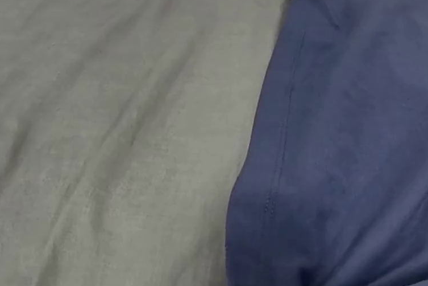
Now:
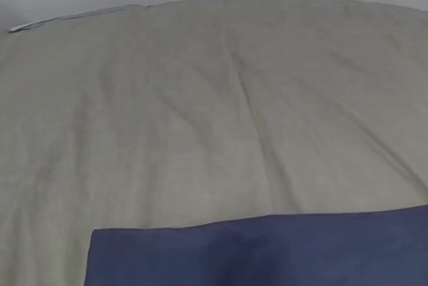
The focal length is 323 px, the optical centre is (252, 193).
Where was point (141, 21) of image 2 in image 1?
out of view
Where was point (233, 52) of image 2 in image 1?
out of view
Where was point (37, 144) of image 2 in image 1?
out of view
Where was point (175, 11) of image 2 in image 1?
out of view
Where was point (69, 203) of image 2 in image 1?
out of view
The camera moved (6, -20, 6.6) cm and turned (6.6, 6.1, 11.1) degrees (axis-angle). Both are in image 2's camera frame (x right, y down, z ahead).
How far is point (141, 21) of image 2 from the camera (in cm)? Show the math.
Same point in image 1: out of view, so can't triangulate
Depth by eye ~ 66.5 cm
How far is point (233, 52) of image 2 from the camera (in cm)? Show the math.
Same point in image 1: out of view, so can't triangulate
Depth by eye ~ 49.3 cm
